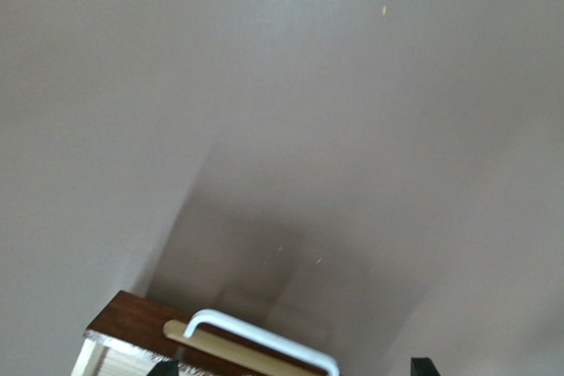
> From the camera's view, which way, left or right, would the white loop handle need to slide to meet the gripper?
right
> Is the gripper's left side, from the camera's view, the side facing the white loop handle?
yes
